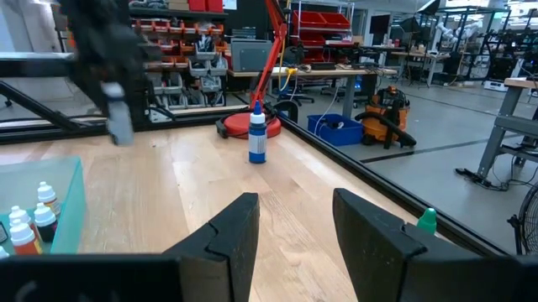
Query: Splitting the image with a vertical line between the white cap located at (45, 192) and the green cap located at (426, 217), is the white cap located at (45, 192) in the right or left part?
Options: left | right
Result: left
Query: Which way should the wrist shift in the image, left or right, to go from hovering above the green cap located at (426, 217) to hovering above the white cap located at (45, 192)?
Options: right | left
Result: left
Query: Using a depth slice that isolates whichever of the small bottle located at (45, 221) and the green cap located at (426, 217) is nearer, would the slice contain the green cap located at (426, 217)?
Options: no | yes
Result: yes
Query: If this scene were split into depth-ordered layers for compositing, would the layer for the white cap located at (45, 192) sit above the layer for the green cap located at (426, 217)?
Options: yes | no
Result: no
